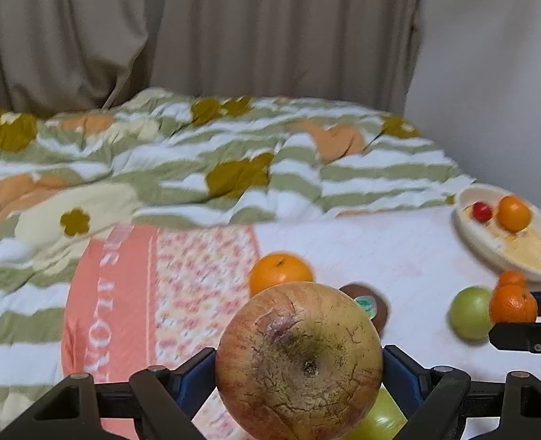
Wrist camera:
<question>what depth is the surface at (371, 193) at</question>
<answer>I'd say 83.6 cm.</answer>
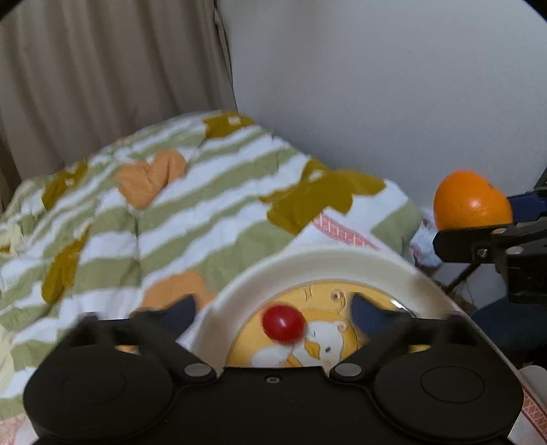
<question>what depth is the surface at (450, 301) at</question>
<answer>I'd say 16.1 cm.</answer>
